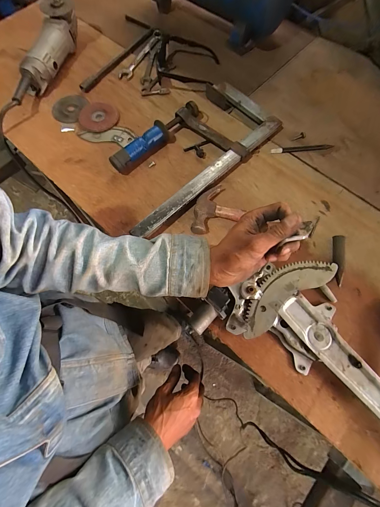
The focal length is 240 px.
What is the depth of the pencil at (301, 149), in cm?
49.9
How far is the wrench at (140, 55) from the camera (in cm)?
59.9
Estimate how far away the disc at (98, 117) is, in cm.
53.4
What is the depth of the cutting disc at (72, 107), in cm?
54.8
